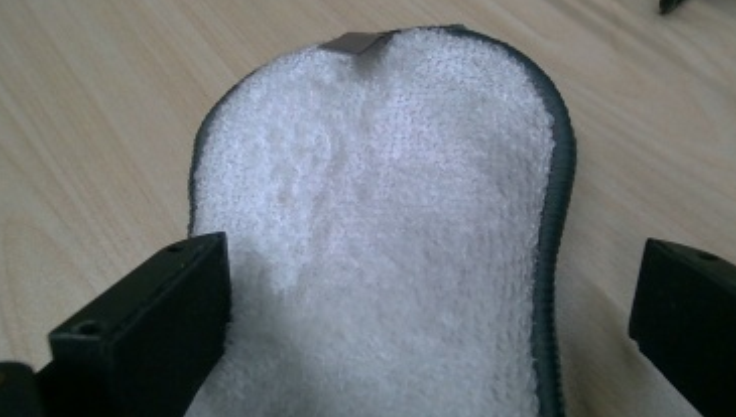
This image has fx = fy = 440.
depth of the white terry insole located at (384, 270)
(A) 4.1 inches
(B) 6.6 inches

A

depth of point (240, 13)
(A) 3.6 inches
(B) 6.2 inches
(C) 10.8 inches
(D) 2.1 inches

B

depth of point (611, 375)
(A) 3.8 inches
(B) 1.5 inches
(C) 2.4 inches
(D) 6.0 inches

A

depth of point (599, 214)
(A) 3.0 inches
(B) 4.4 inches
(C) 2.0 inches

B

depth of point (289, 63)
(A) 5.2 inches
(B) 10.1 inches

A

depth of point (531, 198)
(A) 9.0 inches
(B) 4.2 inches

B

